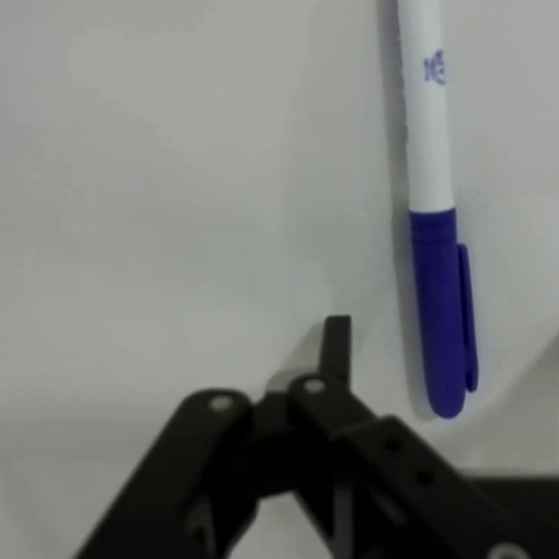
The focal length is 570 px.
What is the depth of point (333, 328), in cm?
15.1
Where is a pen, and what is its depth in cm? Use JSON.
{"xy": [432, 186], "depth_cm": 14.8}
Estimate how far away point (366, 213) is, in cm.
15.7
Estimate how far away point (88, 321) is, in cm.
16.5
